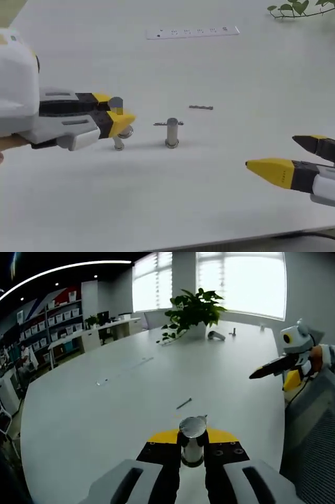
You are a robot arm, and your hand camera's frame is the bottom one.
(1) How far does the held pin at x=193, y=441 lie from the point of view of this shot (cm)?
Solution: Around 9.3 cm.
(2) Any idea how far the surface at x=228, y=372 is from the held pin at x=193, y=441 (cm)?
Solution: Just about 41.8 cm.
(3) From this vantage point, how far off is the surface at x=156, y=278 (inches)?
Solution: Roughly 112.4 in.
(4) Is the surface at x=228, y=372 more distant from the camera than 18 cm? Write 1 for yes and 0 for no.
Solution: 1
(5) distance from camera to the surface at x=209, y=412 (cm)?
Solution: Depth: 30.5 cm.
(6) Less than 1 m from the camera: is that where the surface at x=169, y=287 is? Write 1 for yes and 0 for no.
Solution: 0
